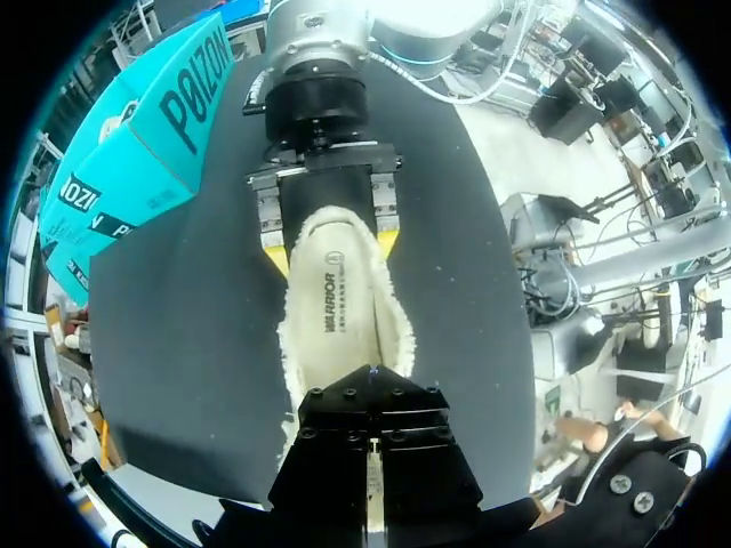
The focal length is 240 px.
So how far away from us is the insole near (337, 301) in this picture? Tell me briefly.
Roughly 8.2 in.
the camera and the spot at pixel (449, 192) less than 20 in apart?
Yes.
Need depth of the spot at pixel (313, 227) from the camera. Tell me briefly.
It's about 8.0 in away.
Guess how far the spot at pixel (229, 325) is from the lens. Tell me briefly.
Maybe 8.5 in.
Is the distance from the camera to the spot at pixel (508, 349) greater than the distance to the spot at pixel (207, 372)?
Yes.
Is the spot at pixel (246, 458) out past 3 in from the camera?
Yes.
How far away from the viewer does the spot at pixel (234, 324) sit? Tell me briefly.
It's 8.5 in away.
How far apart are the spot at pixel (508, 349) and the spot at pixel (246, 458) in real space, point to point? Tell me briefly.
About 13.0 in.
